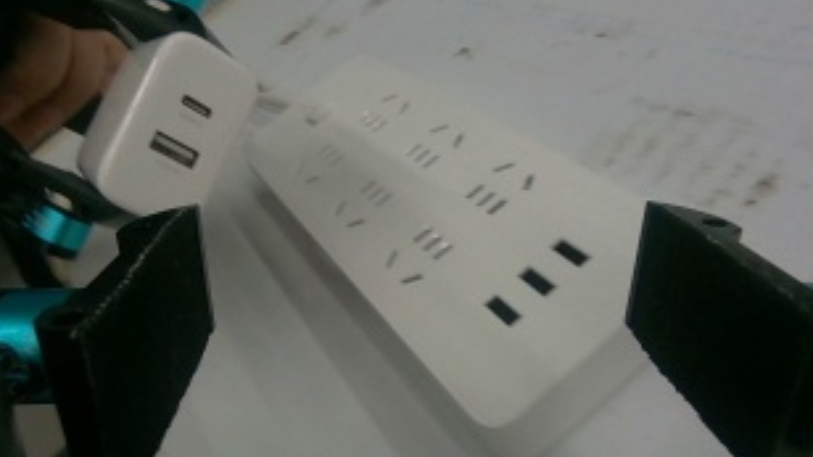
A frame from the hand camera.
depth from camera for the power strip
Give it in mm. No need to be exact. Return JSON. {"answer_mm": 196}
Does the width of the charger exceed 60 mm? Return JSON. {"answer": false}
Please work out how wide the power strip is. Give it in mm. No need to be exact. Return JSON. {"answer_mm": 85}
